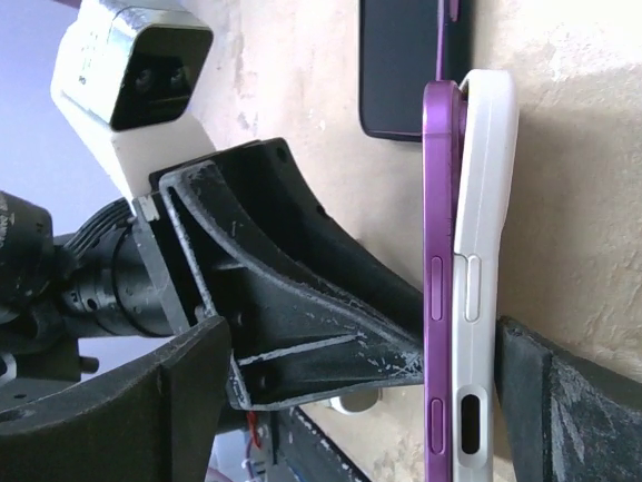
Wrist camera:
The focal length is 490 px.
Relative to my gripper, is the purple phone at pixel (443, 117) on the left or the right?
right
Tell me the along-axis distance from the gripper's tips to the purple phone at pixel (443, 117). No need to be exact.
3 centimeters
